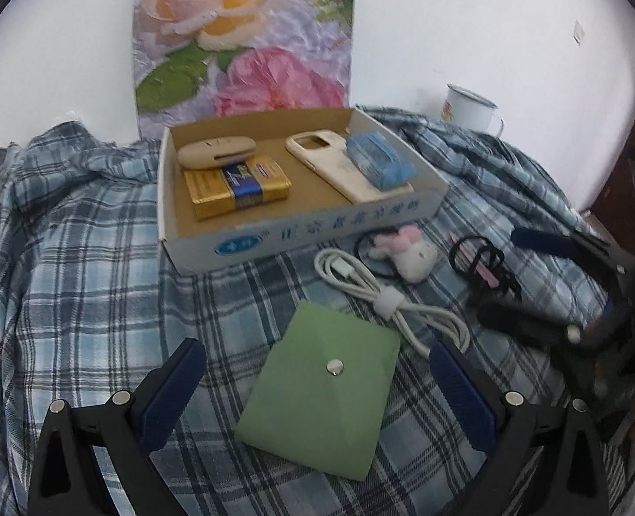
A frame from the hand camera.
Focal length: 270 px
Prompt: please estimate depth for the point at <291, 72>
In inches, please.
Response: Roughly 11.6 in from the viewpoint.

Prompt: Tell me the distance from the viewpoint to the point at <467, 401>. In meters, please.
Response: I'd estimate 0.068 m.

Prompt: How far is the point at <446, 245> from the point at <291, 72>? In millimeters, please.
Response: roughly 287 mm

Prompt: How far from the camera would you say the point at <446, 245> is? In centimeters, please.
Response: Approximately 22.1 cm.

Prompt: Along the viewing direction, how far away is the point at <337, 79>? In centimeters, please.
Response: The point at <337, 79> sits about 31.7 cm away.

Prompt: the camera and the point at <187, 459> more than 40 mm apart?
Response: Yes.

